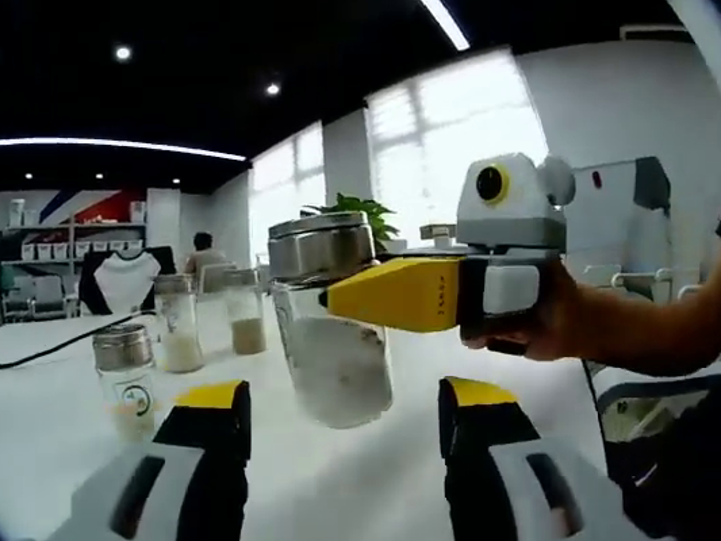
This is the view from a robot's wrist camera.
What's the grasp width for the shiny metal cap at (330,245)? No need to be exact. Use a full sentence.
The shiny metal cap at (330,245) is roughly 2 centimetres across.
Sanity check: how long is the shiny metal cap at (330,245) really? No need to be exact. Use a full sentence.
Judging from the image, the shiny metal cap at (330,245) is about 4 centimetres long.
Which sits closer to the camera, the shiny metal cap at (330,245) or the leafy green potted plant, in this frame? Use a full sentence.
Of the leafy green potted plant and the shiny metal cap at (330,245), the one nearer the lens is the shiny metal cap.
